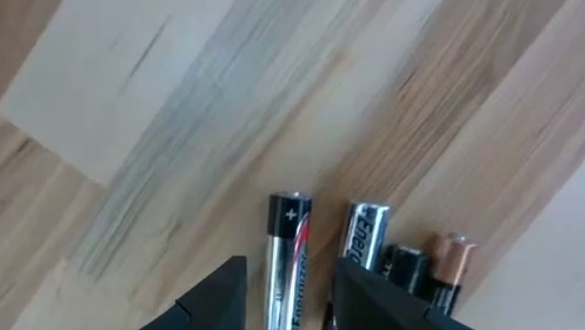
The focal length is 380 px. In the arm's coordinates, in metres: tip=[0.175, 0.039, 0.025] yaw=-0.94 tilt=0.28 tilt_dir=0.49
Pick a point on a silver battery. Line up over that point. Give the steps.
Silver battery: pixel (290, 231)
Going straight down, the gripper lands at: (285, 265)
Offset right in the image ≈ 0.001 m
Offset up in the image ≈ 0.012 m
Image right, in the arm's axes = (cos(yaw), sin(yaw)) = (cos(-0.94), sin(-0.94)) = (0.590, -0.808)
Image up, in the arm's axes = (-sin(yaw), cos(yaw)) = (0.808, 0.590)
Move = offset right * image right + offset up * image up = 0.001 * (0.590, -0.808) + 0.012 * (0.808, 0.590) = (0.010, 0.006) m
New position = tip + move = (0.175, 0.039) + (0.010, 0.006) = (0.185, 0.045) m
Distance to move = sqrt(0.010^2 + 0.006^2) = 0.012 m
Lined up before the move (within 0.02 m)? 0.012 < 0.02, so yes
